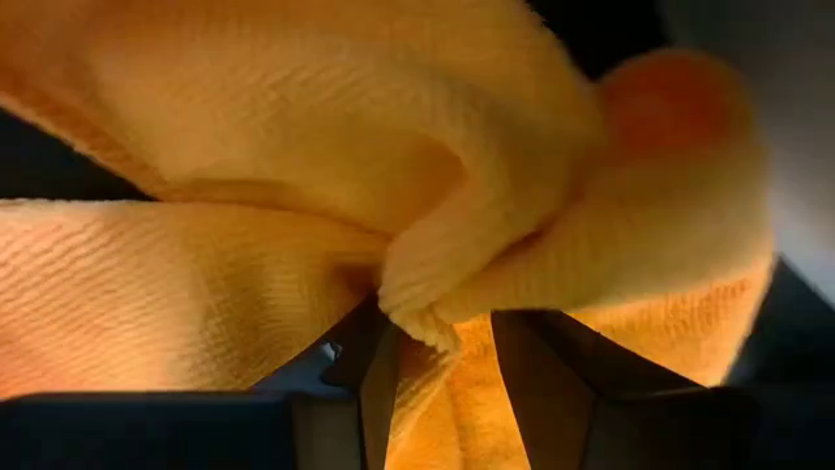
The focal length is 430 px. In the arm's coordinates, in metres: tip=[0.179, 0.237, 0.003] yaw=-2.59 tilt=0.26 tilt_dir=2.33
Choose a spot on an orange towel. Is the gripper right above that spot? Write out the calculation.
Orange towel: at (420, 303)
Going straight down, the gripper lands at: (457, 306)
Offset right in the image: about -0.010 m
Offset up in the image: about 0.018 m
Image right, in the arm's axes = (cos(yaw), sin(yaw)) = (cos(-2.59), sin(-2.59)) = (-0.852, -0.524)
Image up, in the arm's axes = (-sin(yaw), cos(yaw)) = (0.524, -0.852)
Move = offset right * image right + offset up * image up = -0.010 * (-0.852, -0.524) + 0.018 * (0.524, -0.852) = (0.018, -0.010) m
Goal = tip + move = (0.179, 0.237) + (0.018, -0.010) = (0.197, 0.227) m
Distance to move = sqrt(0.018^2 + (-0.010)^2) = 0.021 m
Lined up (within 0.02 m)? 0.021 >= 0.02, so no
